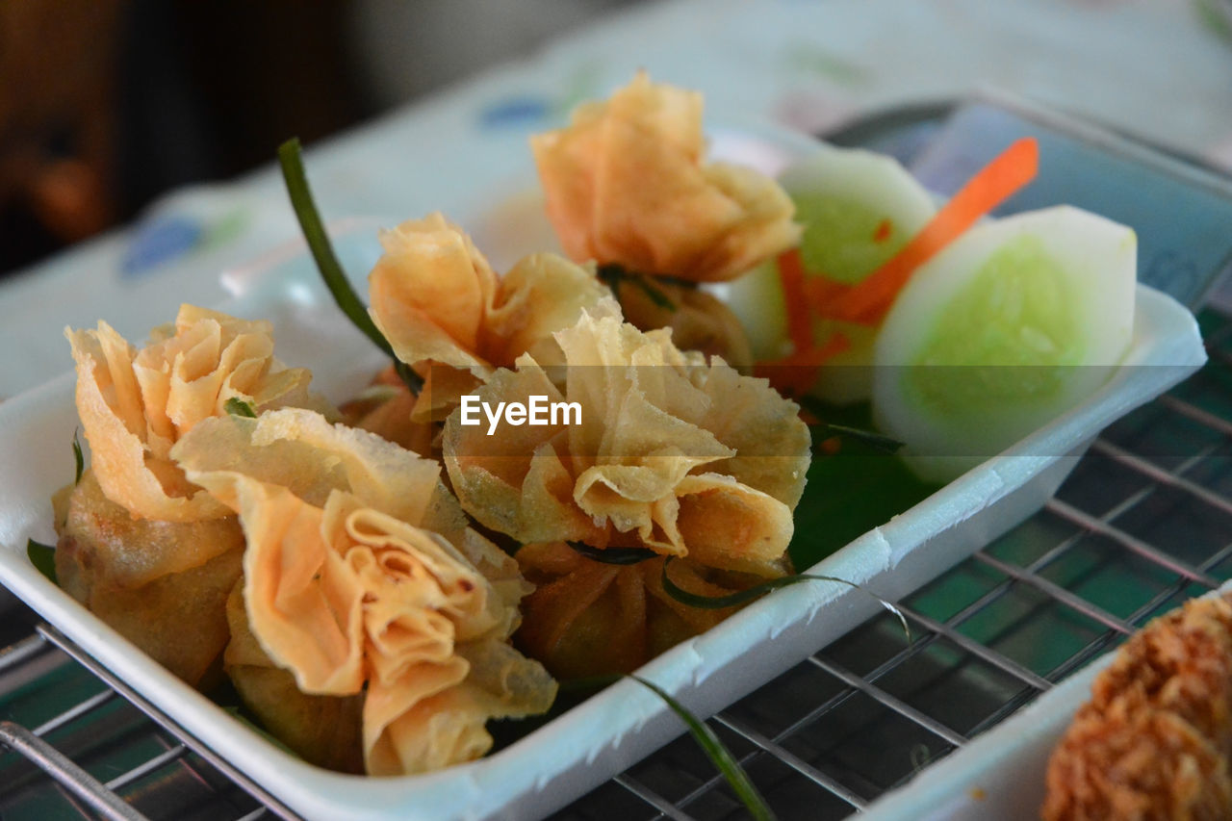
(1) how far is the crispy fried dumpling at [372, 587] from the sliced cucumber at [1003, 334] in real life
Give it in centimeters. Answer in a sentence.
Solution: It's about 10.9 centimeters.
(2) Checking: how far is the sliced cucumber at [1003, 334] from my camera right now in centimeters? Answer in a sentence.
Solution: The sliced cucumber at [1003, 334] sits about 28.7 centimeters away.
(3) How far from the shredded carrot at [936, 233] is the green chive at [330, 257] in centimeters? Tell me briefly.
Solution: About 9.3 centimeters.
